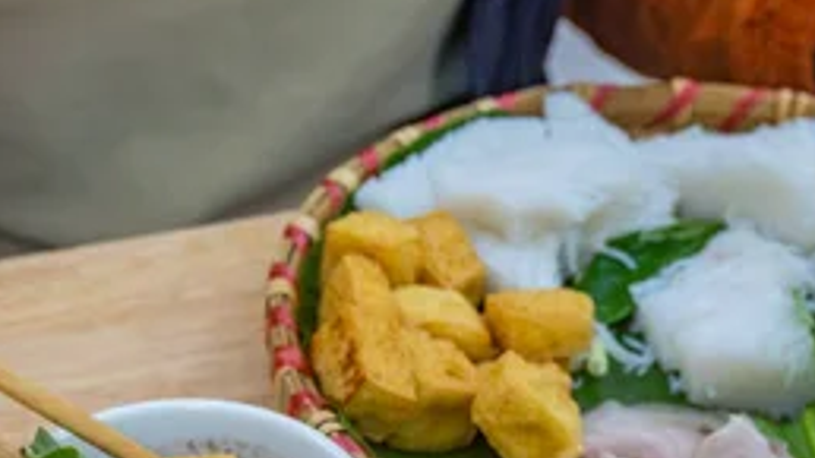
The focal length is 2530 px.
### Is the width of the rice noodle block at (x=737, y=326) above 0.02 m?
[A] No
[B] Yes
[B]

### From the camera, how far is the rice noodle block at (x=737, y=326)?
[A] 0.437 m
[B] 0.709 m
[B]

